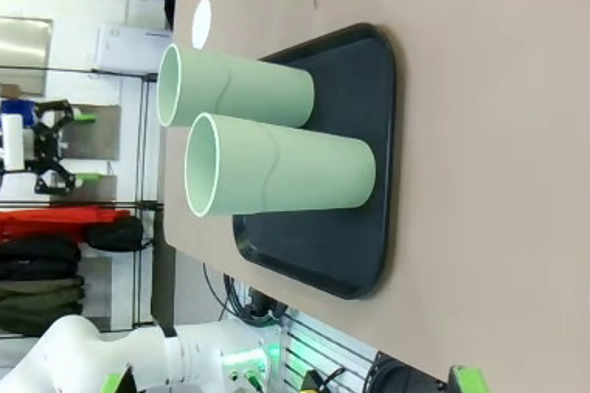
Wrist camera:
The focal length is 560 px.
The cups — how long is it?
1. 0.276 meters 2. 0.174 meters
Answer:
2.
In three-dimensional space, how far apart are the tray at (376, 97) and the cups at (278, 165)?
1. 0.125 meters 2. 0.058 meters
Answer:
1.
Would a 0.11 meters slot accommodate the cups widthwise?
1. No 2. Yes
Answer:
2.
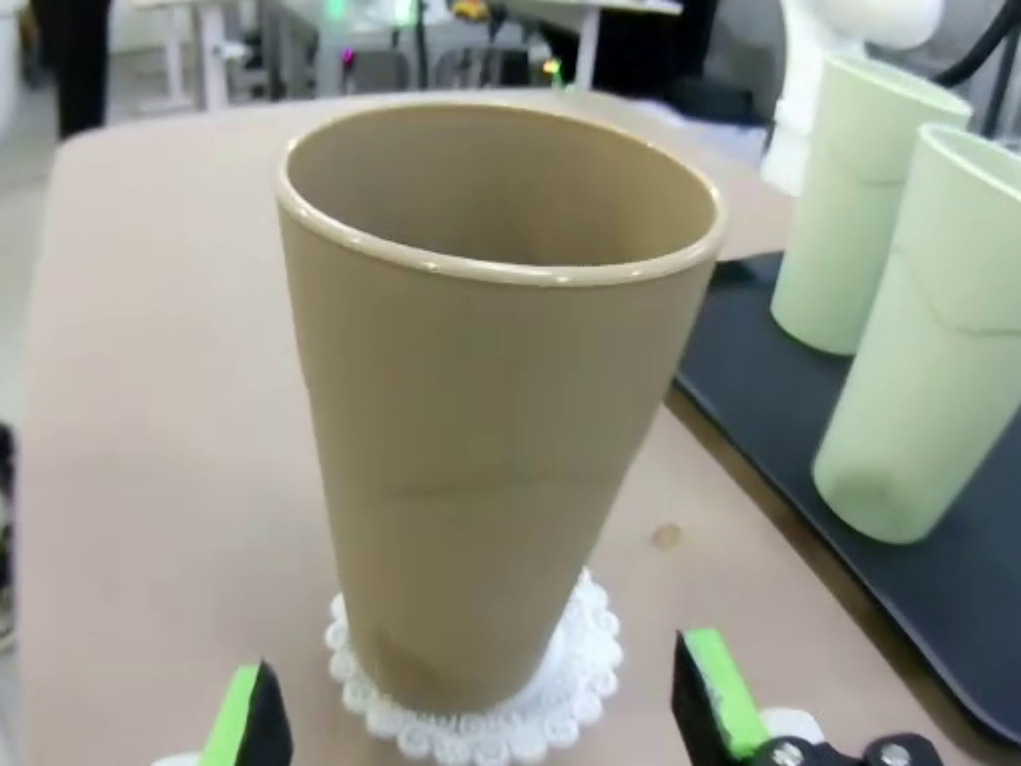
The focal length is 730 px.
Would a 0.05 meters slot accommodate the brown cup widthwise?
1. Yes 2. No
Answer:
2.
